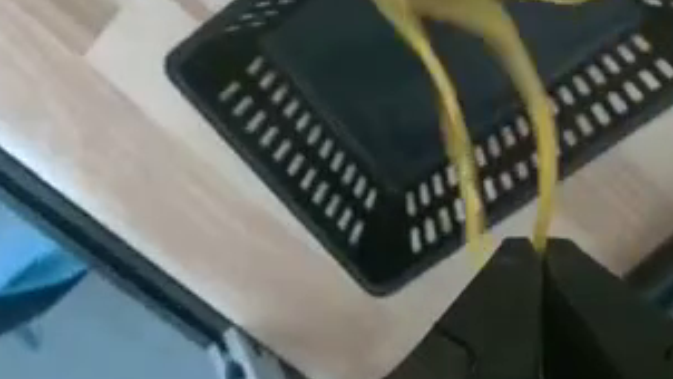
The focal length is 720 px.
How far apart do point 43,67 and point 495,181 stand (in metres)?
0.18

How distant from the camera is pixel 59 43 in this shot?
30.4cm

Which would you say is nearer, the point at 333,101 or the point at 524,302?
the point at 524,302

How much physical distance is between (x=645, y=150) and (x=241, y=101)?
164 mm

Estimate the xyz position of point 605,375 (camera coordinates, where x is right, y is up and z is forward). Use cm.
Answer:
(2.6, -1.8, 6.8)

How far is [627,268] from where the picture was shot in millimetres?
312

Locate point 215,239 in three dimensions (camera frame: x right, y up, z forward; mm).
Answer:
(-51, -21, 332)

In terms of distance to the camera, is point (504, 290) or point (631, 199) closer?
point (504, 290)

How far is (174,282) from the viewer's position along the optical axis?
1.129ft

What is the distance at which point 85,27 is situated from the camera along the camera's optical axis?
30.0 centimetres

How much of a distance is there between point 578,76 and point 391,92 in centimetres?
7.4

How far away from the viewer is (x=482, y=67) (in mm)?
281

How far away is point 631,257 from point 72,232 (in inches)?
9.64

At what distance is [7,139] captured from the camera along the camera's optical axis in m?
0.32

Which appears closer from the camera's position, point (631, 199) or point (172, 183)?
point (631, 199)

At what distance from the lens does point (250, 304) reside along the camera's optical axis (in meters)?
0.34

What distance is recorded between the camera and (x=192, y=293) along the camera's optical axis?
13.62 inches

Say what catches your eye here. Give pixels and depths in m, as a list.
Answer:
- black tray [308,114]: 0.291 m
